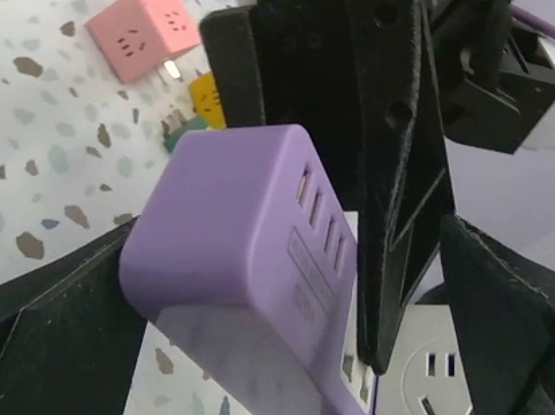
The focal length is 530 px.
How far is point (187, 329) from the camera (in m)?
0.11
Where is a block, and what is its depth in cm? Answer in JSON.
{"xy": [148, 27], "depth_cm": 41.5}
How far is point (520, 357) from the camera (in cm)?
9.1
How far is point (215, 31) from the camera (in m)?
0.18
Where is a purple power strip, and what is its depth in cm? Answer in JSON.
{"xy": [237, 262], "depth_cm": 10.3}
